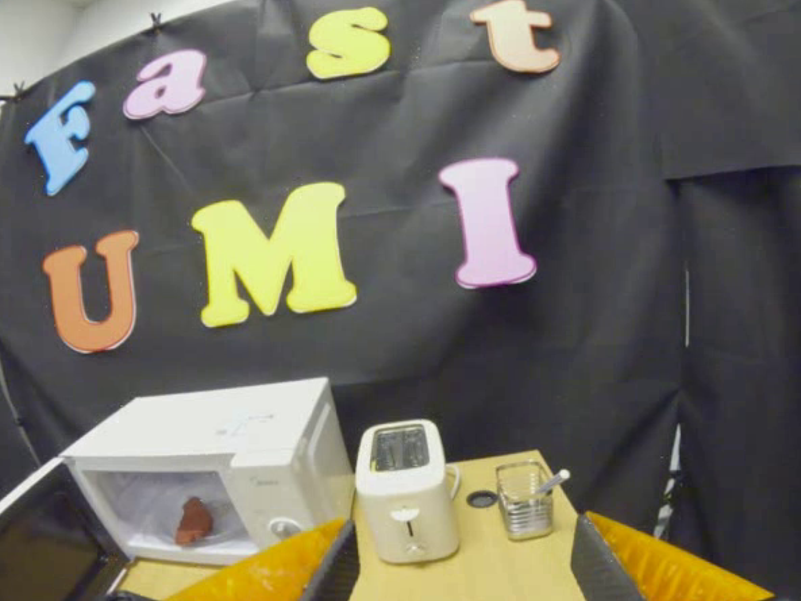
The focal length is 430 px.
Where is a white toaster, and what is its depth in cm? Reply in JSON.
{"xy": [404, 493], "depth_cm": 53.2}
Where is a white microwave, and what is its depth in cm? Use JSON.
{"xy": [235, 450], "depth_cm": 47.1}
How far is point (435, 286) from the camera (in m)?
0.869
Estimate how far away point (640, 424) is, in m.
0.979
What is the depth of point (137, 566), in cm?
50.2
